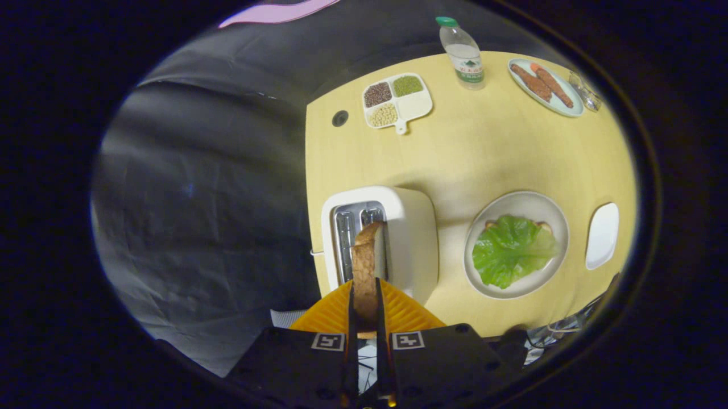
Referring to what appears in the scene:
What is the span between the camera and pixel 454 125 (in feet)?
1.016

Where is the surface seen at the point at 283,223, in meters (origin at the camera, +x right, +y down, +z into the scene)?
(-0.329, 0.051, 0.668)

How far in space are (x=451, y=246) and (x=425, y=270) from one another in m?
0.112

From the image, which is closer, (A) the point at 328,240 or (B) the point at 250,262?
(A) the point at 328,240

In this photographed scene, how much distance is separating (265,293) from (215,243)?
0.301m

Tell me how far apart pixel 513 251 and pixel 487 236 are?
62 millimetres

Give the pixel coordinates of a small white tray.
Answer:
(603, 234)

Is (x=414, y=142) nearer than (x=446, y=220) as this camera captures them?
No

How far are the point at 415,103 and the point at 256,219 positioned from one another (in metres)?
0.634

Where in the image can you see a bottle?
(463,54)

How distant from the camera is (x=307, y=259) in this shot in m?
0.756

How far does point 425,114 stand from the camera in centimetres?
32.2

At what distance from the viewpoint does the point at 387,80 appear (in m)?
0.358

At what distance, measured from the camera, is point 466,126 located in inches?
11.67

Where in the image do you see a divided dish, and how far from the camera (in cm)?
[398, 100], 34.6 cm

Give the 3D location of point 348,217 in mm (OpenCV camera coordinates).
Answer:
(-27, 8, 241)

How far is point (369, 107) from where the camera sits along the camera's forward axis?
0.388 meters

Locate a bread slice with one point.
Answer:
(367,267)

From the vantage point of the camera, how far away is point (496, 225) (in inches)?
10.18

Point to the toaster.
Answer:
[378,238]

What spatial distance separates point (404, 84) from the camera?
1.098ft

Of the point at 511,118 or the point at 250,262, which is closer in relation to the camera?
the point at 511,118

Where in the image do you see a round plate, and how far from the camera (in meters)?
[520,243], 0.229 meters
